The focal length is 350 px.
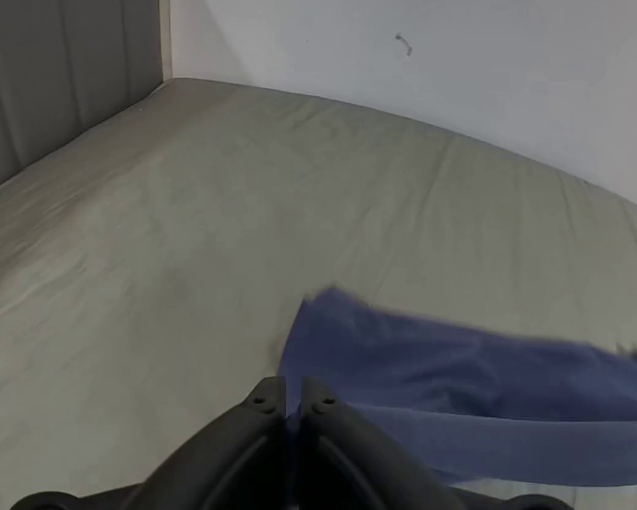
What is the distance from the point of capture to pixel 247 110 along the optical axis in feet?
2.211

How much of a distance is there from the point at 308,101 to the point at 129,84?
42.2cm

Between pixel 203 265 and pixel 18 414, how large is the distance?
24.1 cm

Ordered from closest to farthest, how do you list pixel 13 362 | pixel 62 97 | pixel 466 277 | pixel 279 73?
pixel 13 362 → pixel 466 277 → pixel 62 97 → pixel 279 73

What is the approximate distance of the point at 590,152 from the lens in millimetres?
692

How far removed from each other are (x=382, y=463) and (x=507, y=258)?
455 millimetres

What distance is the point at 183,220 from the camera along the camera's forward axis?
407 mm

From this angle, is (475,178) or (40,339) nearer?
(40,339)

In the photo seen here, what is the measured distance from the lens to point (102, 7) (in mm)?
479

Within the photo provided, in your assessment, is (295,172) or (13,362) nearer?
(13,362)

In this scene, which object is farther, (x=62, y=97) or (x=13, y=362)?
(x=62, y=97)

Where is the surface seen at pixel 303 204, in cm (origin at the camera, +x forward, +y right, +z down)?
(46.2, -2.0, -6.7)

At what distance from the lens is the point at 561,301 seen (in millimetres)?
399

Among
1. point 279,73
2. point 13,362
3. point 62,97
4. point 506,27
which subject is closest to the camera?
point 13,362

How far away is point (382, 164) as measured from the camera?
57.4 centimetres

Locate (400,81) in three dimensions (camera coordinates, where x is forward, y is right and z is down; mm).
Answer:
(727, 195, -396)

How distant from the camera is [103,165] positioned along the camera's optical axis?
472mm

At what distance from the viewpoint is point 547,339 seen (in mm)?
349

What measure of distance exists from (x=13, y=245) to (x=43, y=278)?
9.0 cm

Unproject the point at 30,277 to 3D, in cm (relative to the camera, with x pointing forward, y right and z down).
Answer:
(30.2, -32.0, 3.1)

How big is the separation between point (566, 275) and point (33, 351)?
26.25 inches

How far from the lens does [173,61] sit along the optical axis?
0.800 m

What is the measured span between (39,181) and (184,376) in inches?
16.40
